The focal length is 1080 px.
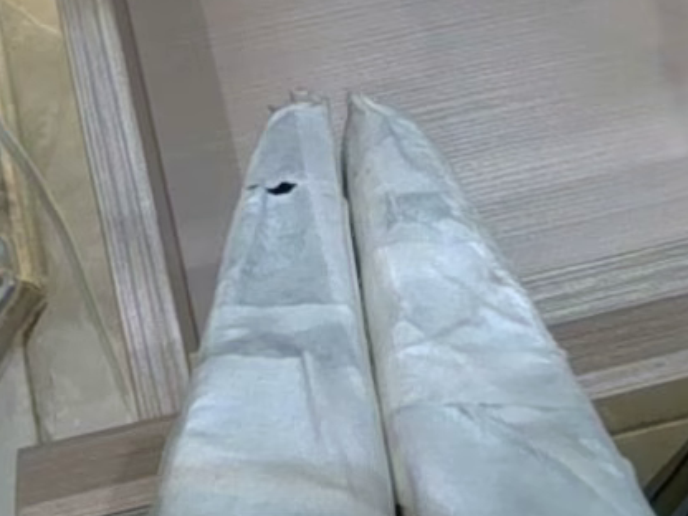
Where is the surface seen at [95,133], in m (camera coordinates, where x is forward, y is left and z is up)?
(0.319, 0.077, 0.038)

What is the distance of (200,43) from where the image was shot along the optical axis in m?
0.453

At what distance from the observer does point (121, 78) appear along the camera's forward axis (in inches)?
12.64

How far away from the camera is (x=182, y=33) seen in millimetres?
453

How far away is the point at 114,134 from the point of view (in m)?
0.318

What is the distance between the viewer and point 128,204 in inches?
12.32

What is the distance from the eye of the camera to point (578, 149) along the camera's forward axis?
461 millimetres

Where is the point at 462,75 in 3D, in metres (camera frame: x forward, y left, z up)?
(0.462, -0.050, 0.079)

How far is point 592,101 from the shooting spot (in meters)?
0.466

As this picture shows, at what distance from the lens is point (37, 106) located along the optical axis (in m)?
0.707

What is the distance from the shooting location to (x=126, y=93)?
0.320 metres

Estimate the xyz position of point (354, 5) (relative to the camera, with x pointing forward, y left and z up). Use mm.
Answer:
(464, -3, 111)
